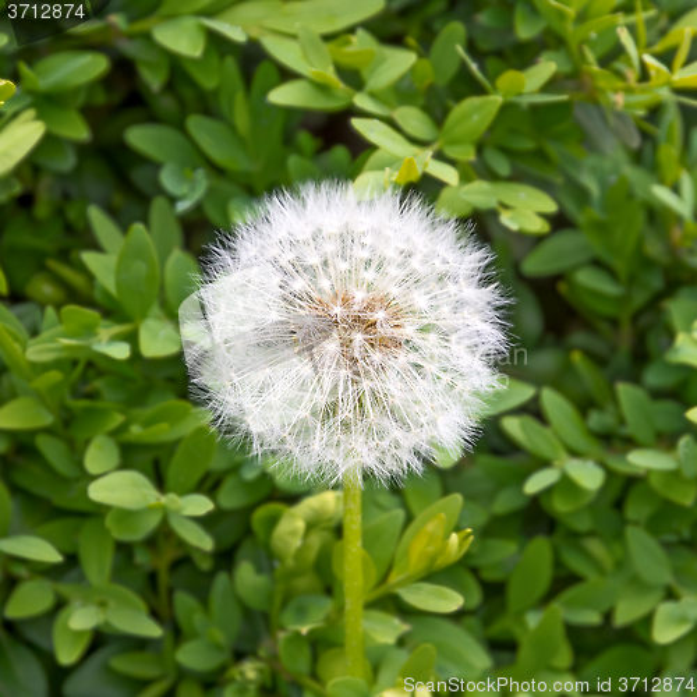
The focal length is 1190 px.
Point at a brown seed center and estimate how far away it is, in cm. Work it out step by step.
Position in the image: (353, 328)
Endpoints: (296, 332), (403, 328)
Size in the image = √((403 − 296)² + (332 − 328)²) = 107 px
True size ≈ 1.7 cm
Depth = focal length × true size ÷ size in the image = 1190 × 1.7 ÷ 107 = 18.9 cm
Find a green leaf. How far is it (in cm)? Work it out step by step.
Position in the image: (137, 273)
Endpoints: (137, 319), (138, 225)
Size in the image = √((138 − 137)² + (319 − 225)²) = 94 px
True size ≈ 1.6 cm
Depth = focal length × true size ÷ size in the image = 1190 × 1.6 ÷ 94 = 20.3 cm
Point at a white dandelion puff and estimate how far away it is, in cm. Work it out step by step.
Position in the image: (345, 332)
Endpoints: (183, 324), (503, 340)
Size in the image = √((503 − 183)² + (340 − 324)²) = 320 px
True size ≈ 5.1 cm
Depth = focal length × true size ÷ size in the image = 1190 × 5.1 ÷ 320 = 19.0 cm
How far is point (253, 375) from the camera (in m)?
0.189
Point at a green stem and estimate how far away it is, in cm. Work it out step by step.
Position in the image: (353, 575)
Endpoints: (351, 471), (354, 676)
Size in the image = √((354 − 351)² + (676 − 471)²) = 205 px
True size ≈ 3.3 cm
Depth = focal length × true size ÷ size in the image = 1190 × 3.3 ÷ 205 = 19.2 cm
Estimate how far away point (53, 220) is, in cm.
24.1
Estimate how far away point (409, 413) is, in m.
0.188
